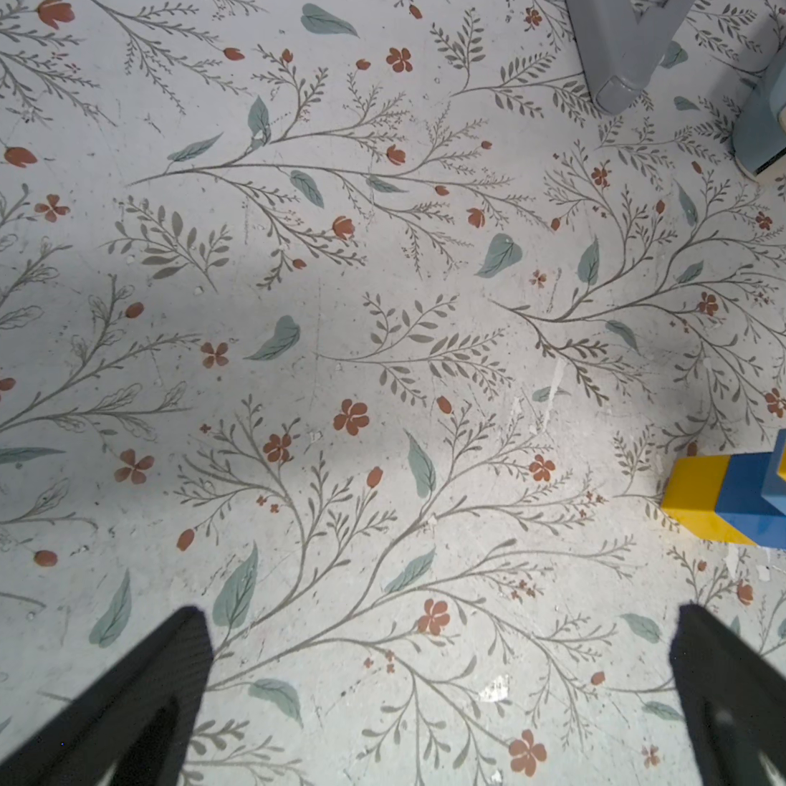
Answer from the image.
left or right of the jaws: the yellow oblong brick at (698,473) right
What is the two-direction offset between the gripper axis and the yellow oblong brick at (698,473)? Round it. 14 centimeters right; 8 centimeters down
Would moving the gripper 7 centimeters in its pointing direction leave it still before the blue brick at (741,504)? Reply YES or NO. YES
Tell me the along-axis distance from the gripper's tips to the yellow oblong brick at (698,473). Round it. 14 centimeters
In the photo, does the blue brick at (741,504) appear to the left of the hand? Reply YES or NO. NO
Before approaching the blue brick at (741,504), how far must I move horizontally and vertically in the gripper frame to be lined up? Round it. 15 centimeters right; 8 centimeters down
